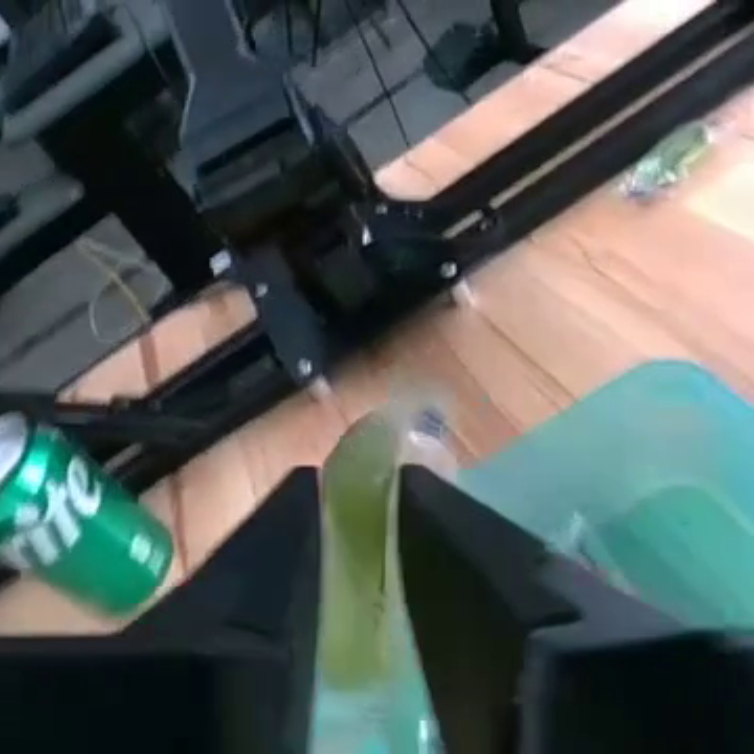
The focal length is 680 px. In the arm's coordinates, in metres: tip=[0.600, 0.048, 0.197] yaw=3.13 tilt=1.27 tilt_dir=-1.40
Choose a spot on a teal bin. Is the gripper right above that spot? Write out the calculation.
Teal bin: at (658, 480)
Going straight down, the gripper lands at: (389, 520)
Offset right in the image ~ 0.054 m
Offset up in the image ~ 0.113 m
Image right, in the arm's axes = (cos(yaw), sin(yaw)) = (cos(3.13), sin(3.13)) = (-1.000, 0.012)
Image up, in the arm's axes = (-sin(yaw), cos(yaw)) = (-0.012, -1.000)
Move = offset right * image right + offset up * image up = 0.054 * (-1.000, 0.012) + 0.113 * (-0.012, -1.000) = (-0.055, -0.112) m
Target = tip + move = (0.600, 0.048) + (-0.055, -0.112) = (0.545, -0.064) m
Distance to move = sqrt((-0.055)**2 + (-0.112)**2) = 0.125 m
Lined up (within 0.02 m)? 0.125 >= 0.02, so no
